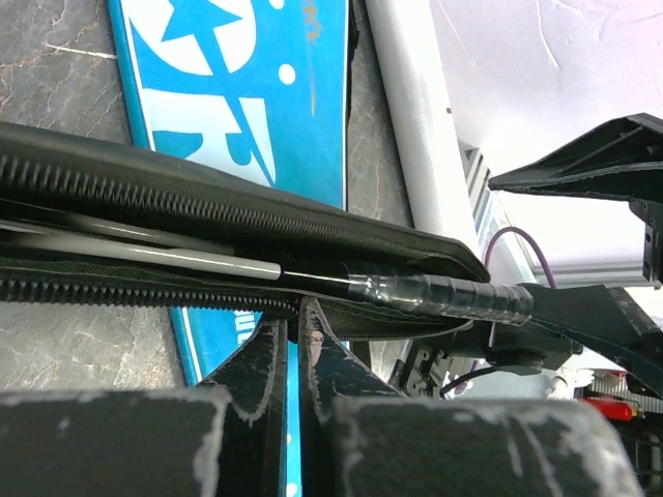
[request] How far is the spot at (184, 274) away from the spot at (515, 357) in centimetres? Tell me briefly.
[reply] Best guess: 41.6 centimetres.
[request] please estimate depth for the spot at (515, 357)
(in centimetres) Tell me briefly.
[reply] 45.6 centimetres.
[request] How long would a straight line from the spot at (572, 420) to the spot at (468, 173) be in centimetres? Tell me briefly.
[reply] The distance is about 68.1 centimetres.
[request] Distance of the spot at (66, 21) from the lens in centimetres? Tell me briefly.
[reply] About 25.8 centimetres.
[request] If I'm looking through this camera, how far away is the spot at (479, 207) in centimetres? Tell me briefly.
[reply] Looks like 68.9 centimetres.
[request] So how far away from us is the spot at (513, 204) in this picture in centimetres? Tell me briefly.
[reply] Its depth is about 76.5 centimetres.
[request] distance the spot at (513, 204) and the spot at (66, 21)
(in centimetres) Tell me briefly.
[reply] Around 68.7 centimetres.
